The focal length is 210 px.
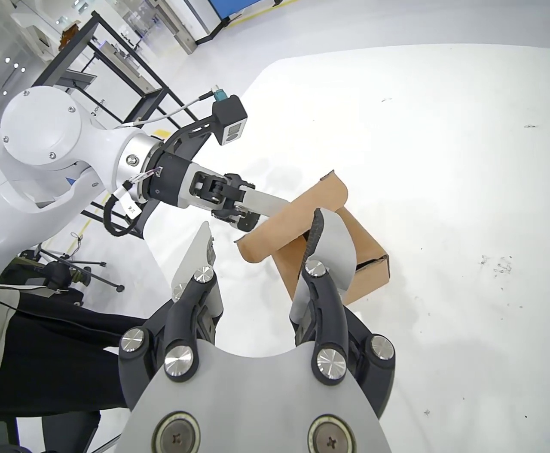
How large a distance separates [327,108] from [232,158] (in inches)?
8.43

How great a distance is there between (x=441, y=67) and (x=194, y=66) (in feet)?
12.598

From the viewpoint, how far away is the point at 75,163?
0.644 ft

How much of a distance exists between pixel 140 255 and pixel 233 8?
3870 millimetres

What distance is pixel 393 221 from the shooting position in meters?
0.231

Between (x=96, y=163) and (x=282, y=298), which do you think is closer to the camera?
(x=96, y=163)

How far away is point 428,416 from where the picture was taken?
147 mm

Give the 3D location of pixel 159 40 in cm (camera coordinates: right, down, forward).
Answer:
(-177.3, -307.0, 344.9)

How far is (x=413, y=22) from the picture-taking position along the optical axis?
4.397ft

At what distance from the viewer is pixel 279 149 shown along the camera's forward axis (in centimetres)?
38.6

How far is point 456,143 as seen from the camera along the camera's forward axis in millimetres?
229

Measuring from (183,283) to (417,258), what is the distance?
0.735 feet

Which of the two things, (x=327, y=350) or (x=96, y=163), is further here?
(x=96, y=163)

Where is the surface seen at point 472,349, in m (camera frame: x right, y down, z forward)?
(0.174, 0.109, 0.152)

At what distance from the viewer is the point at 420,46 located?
1.052 feet

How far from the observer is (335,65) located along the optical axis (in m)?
0.416

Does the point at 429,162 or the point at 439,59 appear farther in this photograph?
the point at 439,59

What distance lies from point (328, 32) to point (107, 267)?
295.1 cm

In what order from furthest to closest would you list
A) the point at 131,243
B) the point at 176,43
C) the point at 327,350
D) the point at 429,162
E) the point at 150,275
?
the point at 176,43, the point at 131,243, the point at 150,275, the point at 429,162, the point at 327,350

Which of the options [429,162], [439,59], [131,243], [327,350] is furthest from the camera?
[131,243]

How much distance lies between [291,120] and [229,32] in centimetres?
394.3

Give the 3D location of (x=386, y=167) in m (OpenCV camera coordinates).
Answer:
(0.160, -0.066, 0.264)

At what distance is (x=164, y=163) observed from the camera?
0.211 meters
